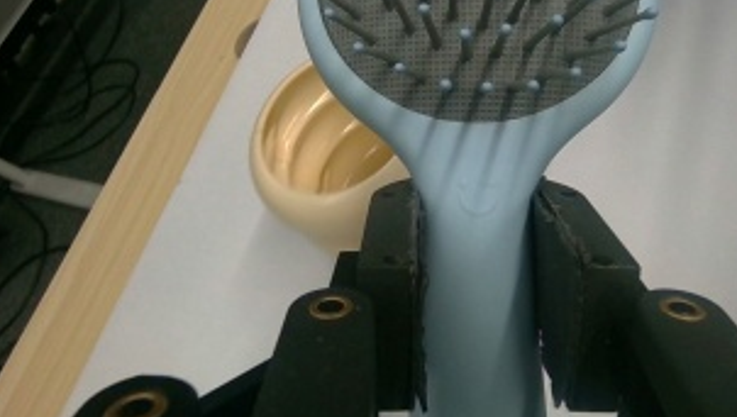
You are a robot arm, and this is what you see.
The spot at (313, 176) appears at a camera distance of 305 millimetres.
Looking at the spot at (408, 247) and the spot at (323, 186), the one further back is the spot at (323, 186).
The picture puts the spot at (401, 391) at a depth of 81 millimetres.
